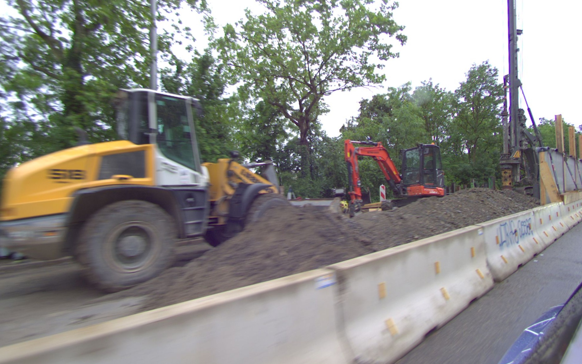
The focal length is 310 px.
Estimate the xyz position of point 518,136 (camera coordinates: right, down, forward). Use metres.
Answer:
(21.63, -4.20, 29.42)

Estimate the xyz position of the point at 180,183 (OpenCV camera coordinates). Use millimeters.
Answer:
(-1909, 25, 5278)

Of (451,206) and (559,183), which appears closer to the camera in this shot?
(451,206)

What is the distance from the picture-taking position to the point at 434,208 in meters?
6.04

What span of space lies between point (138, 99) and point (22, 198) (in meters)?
2.11

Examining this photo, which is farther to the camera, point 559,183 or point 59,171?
point 559,183

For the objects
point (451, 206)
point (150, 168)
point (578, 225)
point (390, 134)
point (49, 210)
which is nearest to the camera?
point (49, 210)

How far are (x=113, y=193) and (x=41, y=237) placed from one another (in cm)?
112

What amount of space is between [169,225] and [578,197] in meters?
14.3

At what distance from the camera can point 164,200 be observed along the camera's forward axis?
5.22m

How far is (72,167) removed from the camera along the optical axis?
438 cm

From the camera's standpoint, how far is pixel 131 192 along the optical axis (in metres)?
4.97

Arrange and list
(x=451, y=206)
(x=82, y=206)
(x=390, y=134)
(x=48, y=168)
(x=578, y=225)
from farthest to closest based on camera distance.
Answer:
(x=390, y=134)
(x=578, y=225)
(x=451, y=206)
(x=82, y=206)
(x=48, y=168)

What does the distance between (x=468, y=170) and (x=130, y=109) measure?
114 feet

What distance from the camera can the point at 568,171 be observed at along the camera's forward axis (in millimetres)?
12764

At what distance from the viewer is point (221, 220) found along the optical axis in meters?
6.22

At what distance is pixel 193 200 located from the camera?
5139 millimetres

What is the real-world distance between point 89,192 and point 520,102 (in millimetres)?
36109

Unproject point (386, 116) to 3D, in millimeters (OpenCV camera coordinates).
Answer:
(8405, -5571, 27008)

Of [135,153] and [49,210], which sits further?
[135,153]

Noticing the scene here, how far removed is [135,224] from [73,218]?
0.90 m

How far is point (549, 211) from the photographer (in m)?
8.06

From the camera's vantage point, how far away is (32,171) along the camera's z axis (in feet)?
13.4
